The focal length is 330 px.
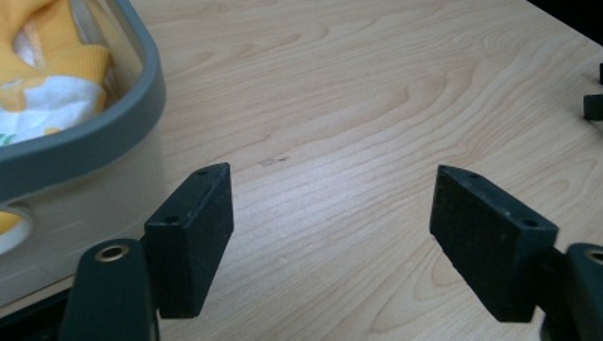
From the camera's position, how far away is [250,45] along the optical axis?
10.66 inches

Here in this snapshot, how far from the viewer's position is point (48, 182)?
87 mm

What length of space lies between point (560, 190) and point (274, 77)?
0.231 meters

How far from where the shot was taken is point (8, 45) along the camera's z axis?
0.191m

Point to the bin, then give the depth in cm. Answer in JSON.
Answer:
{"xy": [95, 131], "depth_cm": 8.7}

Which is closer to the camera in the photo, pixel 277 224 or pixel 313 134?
pixel 277 224

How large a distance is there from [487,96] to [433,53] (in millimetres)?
68

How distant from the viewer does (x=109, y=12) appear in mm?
147

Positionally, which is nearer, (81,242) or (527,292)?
(527,292)

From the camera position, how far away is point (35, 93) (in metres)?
0.144

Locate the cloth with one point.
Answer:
(35, 71)

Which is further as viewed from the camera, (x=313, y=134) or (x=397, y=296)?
(x=313, y=134)

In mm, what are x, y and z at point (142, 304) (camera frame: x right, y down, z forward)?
(-26, 22, 52)

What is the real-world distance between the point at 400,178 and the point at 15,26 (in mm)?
258

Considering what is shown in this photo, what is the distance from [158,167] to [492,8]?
0.461 m

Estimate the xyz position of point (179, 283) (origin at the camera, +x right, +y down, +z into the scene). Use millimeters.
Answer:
(-26, 24, 70)

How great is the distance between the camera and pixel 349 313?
0.529 feet

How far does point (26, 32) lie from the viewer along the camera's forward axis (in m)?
0.201

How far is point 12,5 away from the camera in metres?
0.195
